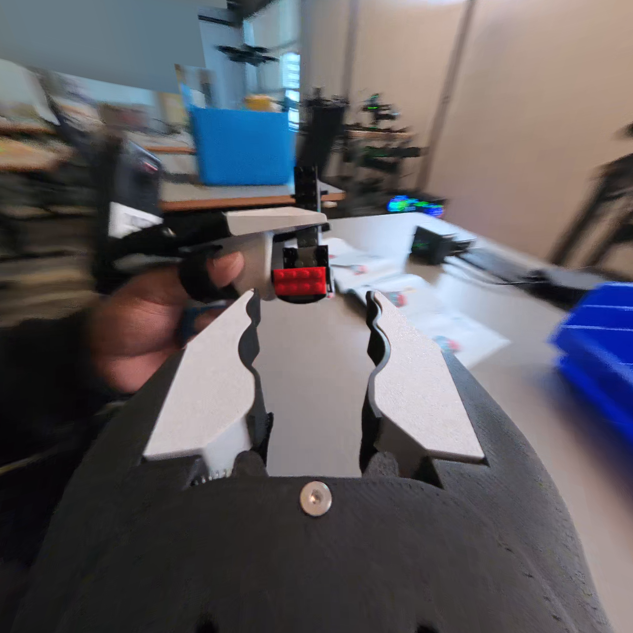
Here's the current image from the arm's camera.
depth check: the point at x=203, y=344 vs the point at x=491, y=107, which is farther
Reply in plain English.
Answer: It would be the point at x=491, y=107.
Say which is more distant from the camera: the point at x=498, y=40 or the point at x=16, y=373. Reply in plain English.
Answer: The point at x=498, y=40 is further.
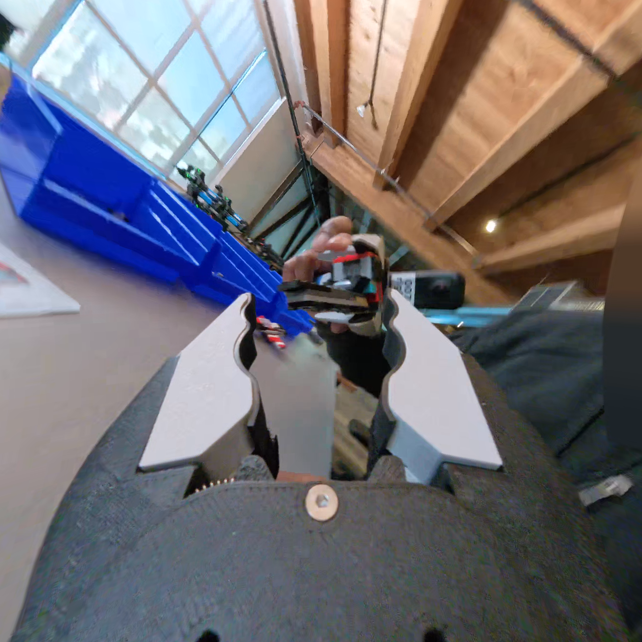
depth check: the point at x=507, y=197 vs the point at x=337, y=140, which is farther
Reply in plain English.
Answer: It would be the point at x=337, y=140.
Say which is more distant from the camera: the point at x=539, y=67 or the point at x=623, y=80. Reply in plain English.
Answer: The point at x=539, y=67 is further.
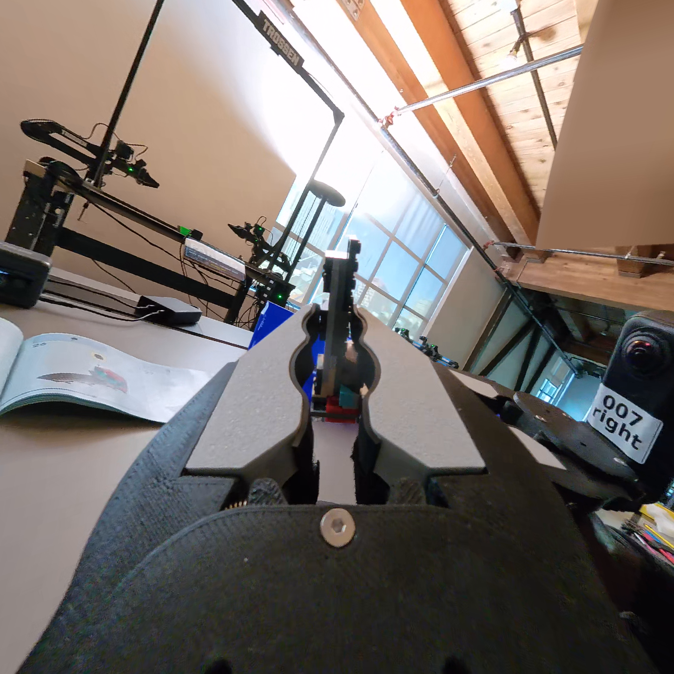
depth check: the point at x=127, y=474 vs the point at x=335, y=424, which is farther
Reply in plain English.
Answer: It would be the point at x=335, y=424.
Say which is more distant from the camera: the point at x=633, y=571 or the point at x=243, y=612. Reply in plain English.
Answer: The point at x=633, y=571 is further.
